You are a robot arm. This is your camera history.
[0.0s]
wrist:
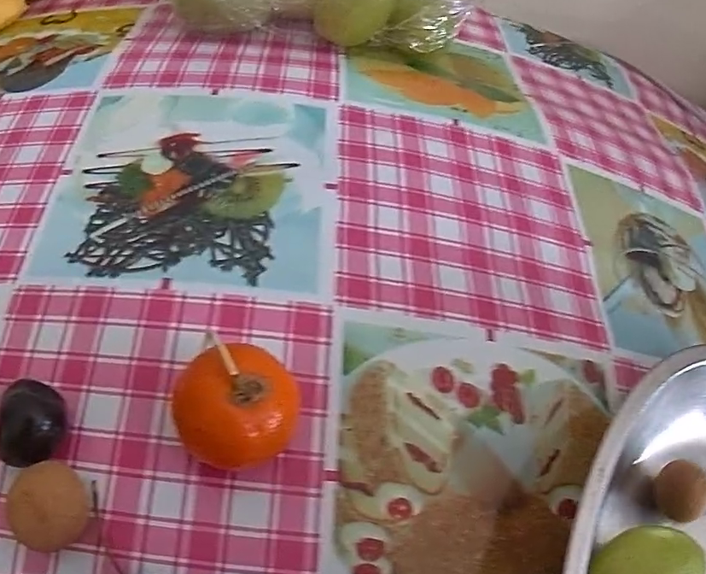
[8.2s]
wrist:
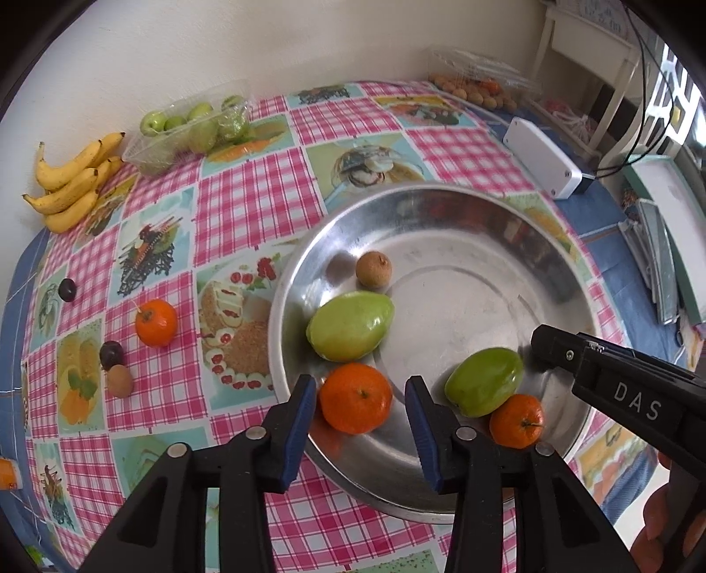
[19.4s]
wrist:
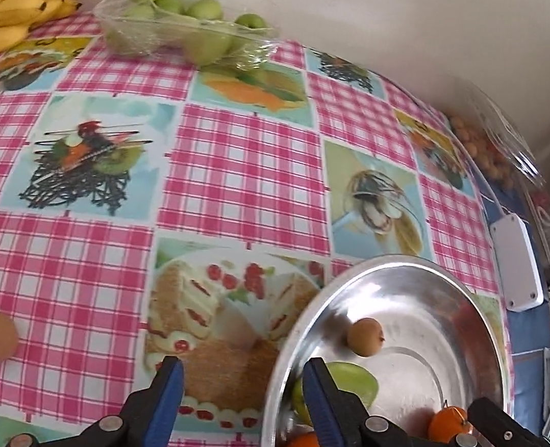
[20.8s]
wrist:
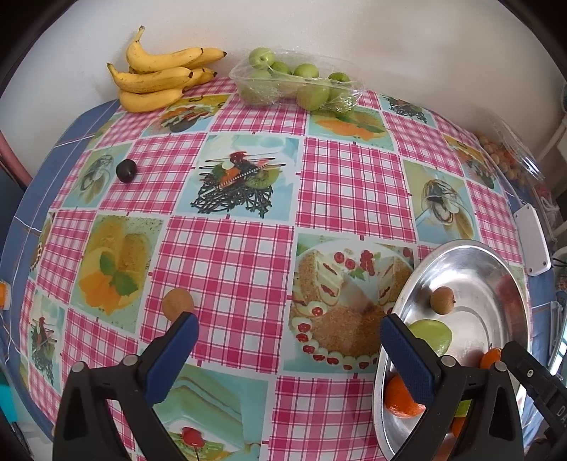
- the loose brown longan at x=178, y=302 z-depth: 14.3 cm
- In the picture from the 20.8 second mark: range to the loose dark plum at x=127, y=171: 19.7 cm
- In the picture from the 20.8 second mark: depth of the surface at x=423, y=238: 19.4 cm
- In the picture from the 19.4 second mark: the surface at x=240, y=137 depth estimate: 25.1 cm
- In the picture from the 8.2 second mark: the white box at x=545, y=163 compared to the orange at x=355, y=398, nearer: The orange
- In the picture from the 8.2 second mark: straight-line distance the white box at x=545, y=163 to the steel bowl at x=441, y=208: 18.0 cm
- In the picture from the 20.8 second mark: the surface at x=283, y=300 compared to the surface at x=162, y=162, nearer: The surface at x=283, y=300
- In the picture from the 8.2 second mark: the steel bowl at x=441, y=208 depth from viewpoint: 20.1 cm
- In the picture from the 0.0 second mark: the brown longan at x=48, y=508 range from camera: 11.4 cm
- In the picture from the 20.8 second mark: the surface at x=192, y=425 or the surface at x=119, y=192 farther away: The surface at x=119, y=192
